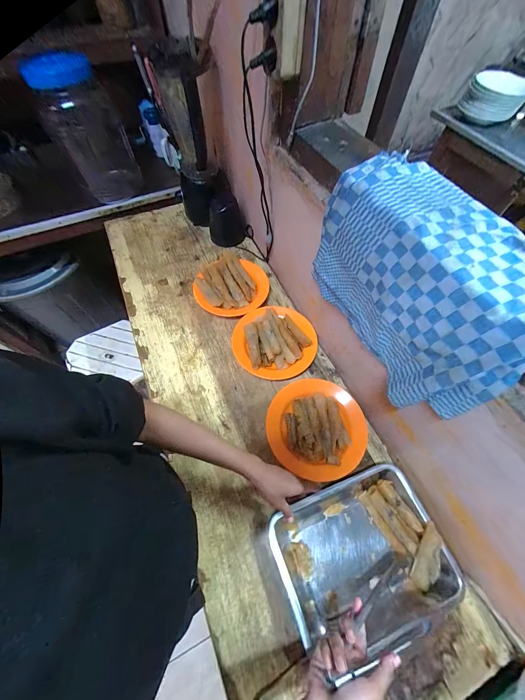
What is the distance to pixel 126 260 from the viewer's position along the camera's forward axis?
83.1 cm

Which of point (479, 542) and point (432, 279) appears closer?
point (432, 279)

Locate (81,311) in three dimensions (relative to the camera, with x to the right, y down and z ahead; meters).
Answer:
(-0.831, -0.175, 1.210)

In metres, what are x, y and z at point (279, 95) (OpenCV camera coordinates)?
(0.031, -0.447, 0.462)

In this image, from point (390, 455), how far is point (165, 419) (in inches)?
18.46

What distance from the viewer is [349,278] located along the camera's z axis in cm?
45.2

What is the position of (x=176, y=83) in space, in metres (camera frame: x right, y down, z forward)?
(-0.226, -0.700, 0.690)

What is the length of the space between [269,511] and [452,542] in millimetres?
331

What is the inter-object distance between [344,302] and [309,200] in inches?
7.94

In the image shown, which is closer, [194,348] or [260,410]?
[260,410]

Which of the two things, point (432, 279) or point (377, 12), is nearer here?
point (432, 279)

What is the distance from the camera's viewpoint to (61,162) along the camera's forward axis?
3.065 ft

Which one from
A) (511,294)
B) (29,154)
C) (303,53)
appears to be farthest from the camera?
(29,154)

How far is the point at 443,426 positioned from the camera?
0.388 metres

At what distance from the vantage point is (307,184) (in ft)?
1.601

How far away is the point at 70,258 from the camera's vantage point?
105.8 centimetres

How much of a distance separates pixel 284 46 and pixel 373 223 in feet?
0.912

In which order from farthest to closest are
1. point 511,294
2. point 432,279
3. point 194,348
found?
point 194,348, point 432,279, point 511,294

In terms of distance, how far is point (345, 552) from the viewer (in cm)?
48.9

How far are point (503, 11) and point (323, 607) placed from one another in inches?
113.52

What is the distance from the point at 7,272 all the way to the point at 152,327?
2.497 feet

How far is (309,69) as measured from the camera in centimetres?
40.3

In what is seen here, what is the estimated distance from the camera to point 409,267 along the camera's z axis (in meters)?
0.349
